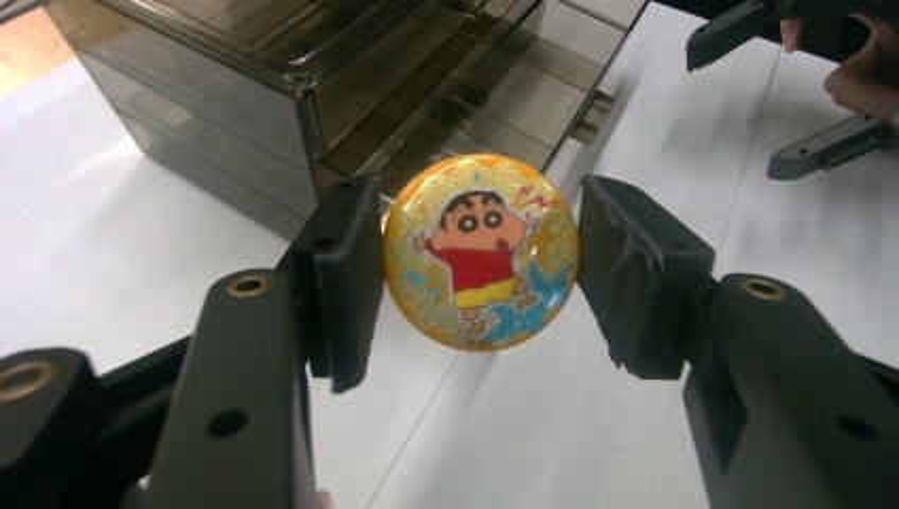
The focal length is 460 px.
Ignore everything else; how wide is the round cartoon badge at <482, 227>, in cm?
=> 4.0 centimetres
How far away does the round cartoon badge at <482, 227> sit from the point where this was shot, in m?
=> 0.092 metres
